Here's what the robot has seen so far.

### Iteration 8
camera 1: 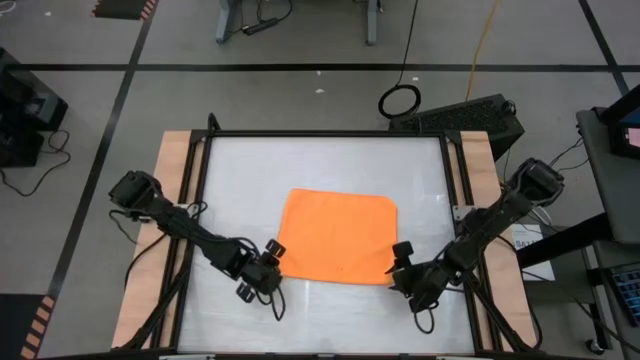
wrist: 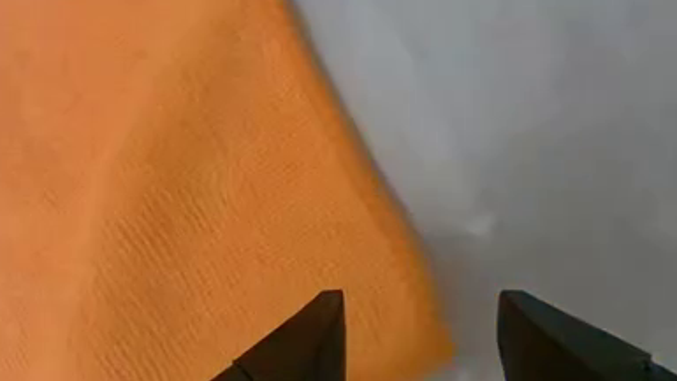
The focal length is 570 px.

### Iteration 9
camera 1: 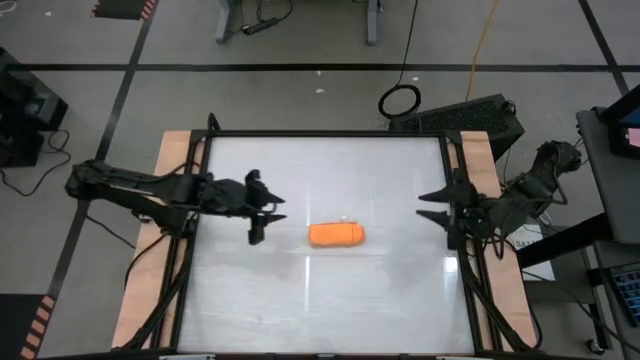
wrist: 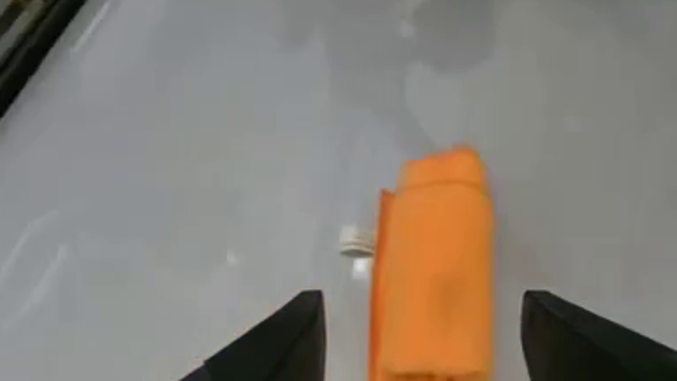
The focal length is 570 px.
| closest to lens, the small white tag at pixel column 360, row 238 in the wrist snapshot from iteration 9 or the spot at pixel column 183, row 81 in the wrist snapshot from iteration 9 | the small white tag at pixel column 360, row 238 in the wrist snapshot from iteration 9 |
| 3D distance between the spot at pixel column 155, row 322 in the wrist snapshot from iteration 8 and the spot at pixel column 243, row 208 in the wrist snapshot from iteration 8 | 39 mm |
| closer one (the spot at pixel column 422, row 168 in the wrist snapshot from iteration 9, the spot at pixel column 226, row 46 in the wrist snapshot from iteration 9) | the spot at pixel column 422, row 168 in the wrist snapshot from iteration 9 |
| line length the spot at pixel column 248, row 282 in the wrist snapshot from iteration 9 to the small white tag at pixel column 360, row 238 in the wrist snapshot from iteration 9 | 81 mm |
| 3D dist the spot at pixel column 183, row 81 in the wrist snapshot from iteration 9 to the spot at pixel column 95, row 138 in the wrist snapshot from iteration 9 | 89 mm |
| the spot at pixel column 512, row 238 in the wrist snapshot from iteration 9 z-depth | 388 mm |
